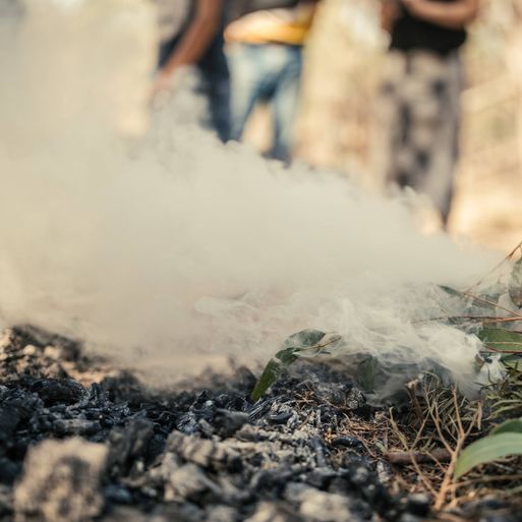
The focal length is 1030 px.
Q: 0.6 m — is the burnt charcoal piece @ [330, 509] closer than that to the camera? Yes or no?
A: No.
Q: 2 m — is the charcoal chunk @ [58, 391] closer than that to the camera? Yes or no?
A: Yes.
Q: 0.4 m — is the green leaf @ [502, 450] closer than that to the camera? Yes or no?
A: No.
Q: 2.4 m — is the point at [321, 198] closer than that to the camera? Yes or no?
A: Yes.
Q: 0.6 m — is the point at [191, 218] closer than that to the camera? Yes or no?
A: No.
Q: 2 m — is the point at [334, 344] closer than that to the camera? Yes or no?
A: Yes.
